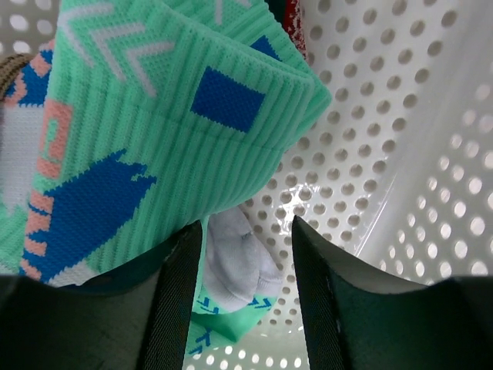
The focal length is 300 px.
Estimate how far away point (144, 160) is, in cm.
10.4
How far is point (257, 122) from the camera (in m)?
0.113
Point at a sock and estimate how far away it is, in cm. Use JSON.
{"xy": [166, 112], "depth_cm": 10.0}
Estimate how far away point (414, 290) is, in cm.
4.1
